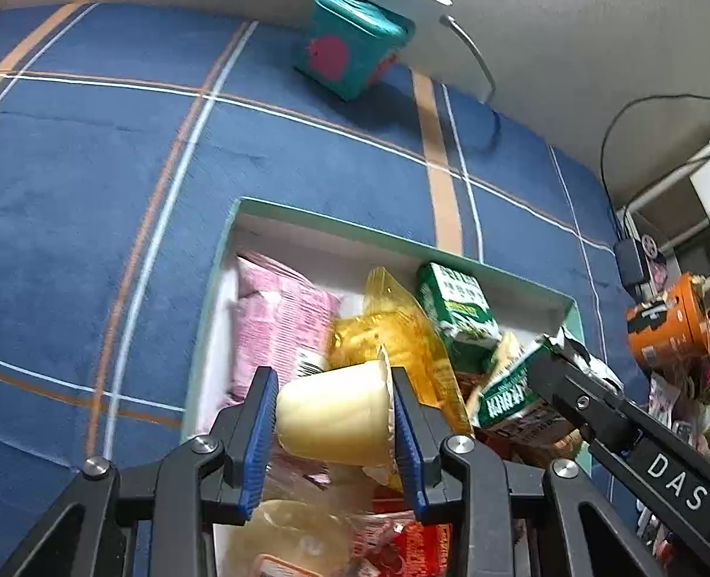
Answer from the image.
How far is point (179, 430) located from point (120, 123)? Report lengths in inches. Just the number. 8.3
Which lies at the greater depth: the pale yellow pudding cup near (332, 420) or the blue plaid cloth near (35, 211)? blue plaid cloth
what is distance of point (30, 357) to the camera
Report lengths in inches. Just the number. 5.2
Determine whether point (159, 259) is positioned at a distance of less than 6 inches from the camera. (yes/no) no
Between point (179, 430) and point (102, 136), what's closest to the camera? point (179, 430)
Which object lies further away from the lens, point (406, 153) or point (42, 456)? point (406, 153)
